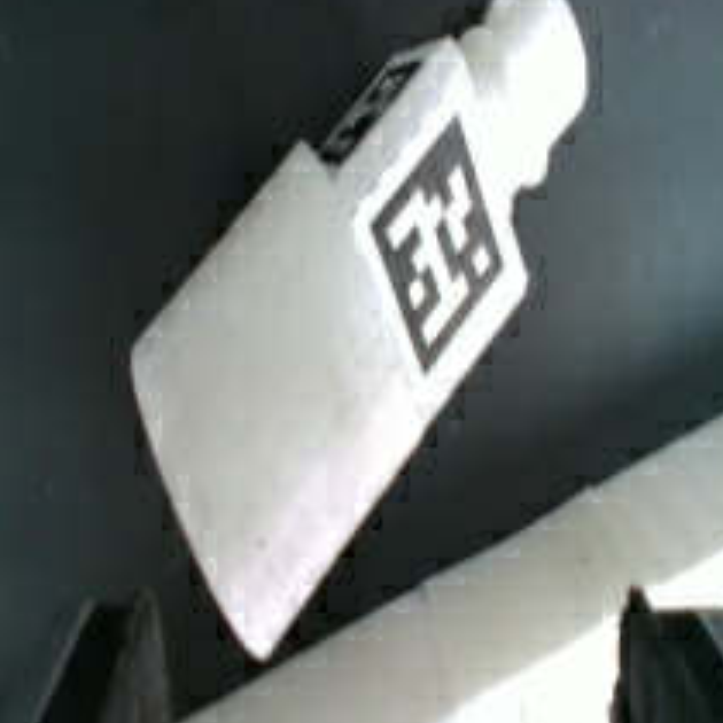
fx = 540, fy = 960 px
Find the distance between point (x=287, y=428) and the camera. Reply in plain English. Approximately 93 mm.
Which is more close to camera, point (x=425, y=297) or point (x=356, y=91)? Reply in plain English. Point (x=425, y=297) is nearer the lens.
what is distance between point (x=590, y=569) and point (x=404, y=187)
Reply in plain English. Just about 83 mm.
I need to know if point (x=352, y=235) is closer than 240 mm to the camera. yep
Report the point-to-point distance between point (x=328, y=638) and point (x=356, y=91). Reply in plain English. Estimated: 84 mm.
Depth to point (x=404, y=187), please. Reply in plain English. Looks like 98 mm.
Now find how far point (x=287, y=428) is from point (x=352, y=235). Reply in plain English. Straight line: 22 mm.
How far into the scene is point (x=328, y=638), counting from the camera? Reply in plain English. Approximately 153 mm.
